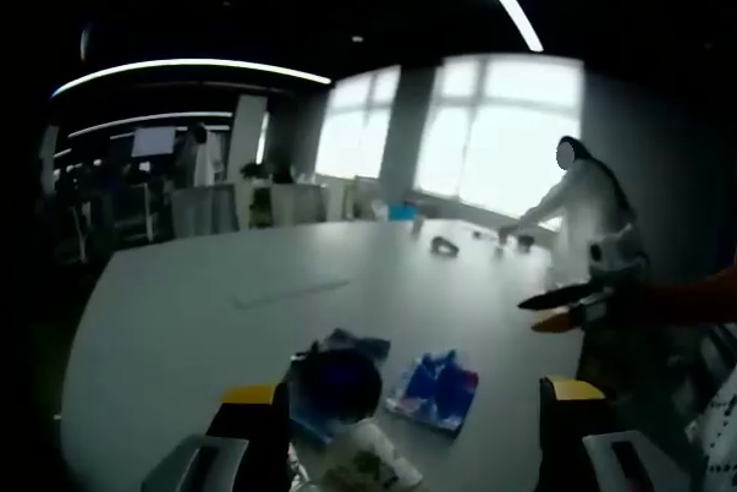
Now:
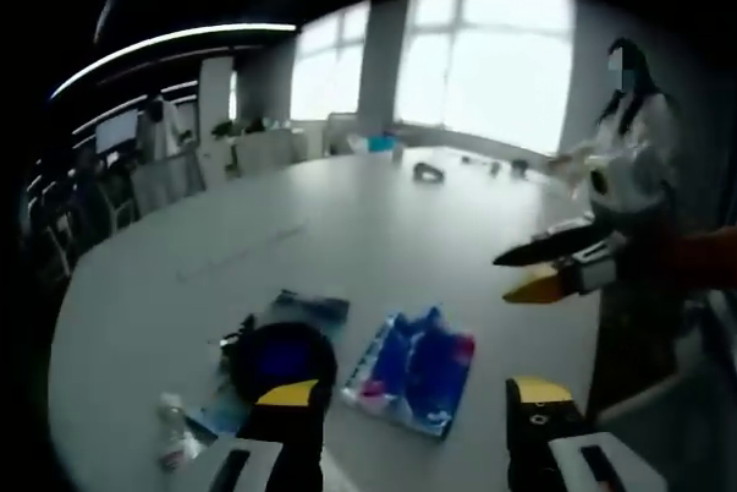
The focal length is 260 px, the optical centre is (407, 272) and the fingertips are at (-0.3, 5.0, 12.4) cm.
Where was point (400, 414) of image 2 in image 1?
[426, 416]
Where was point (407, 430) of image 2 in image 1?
[432, 427]
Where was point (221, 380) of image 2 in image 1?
[292, 384]
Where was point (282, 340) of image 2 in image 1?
[341, 362]
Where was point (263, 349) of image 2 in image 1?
[326, 366]
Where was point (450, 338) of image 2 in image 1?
[462, 373]
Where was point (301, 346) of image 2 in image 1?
[355, 368]
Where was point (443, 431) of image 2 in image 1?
[456, 430]
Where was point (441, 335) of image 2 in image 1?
[456, 370]
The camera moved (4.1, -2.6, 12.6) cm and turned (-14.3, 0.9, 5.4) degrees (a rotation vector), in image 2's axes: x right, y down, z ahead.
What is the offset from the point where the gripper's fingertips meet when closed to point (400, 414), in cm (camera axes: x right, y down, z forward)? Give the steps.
Same point in image 1: (426, 416)
Lens distortion: noticeable, but triangulation still works here
With the camera's turn undone = (426, 416) rotated by (14.3, -0.9, -5.4) degrees = (430, 338)
Shift in y = 338 − 414 = -76 px
Pixels from centre = 338 − 272 = 66 px
Depth = (focal length × move down − pixels from centre × move ahead) / shift = (260 × (-2.6) − 66 × 12.6) / (-76) = (-676 − 831.6) / (-76) = -1507.6 / (-76) = 19.8 cm
Right of the camera ≈ -0.6 cm
Down from the camera ≈ 12.0 cm
From the fingertips = (right, down, depth) − fingertips = (-0.6, 12.0, 19.8) − (-0.3, 5.0, 12.4) = (-0.3, 7.0, 7.4) cm
Would closing now pinch that exact spot? no
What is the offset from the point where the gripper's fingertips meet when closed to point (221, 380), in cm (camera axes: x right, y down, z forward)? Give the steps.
Same point in image 1: (292, 384)
Lens distortion: too large to triangulate
Depth ≈ 20.4 cm
Right of the camera ≈ -19.5 cm
Down from the camera ≈ 11.2 cm
From the fingertips = (right, down, depth) − fingertips = (-19.5, 11.2, 20.4) − (-0.3, 5.0, 12.4) = (-19.2, 6.2, 8.0) cm
Would closing now pinch that exact spot? no
